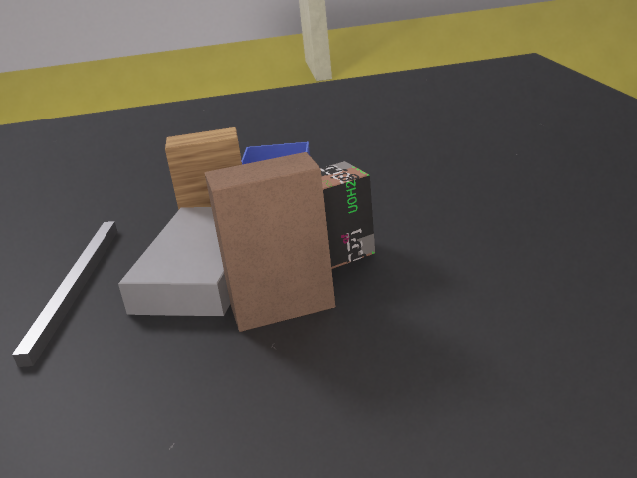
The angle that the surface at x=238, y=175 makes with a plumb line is 90 deg.
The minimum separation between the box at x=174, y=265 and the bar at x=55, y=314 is 2.0 in.
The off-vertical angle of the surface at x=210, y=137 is 88 deg.
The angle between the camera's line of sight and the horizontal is 28 deg.
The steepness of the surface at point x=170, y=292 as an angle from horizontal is 90 deg.
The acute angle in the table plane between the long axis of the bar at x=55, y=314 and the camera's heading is 4 deg.
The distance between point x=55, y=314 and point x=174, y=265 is 3.8 in.
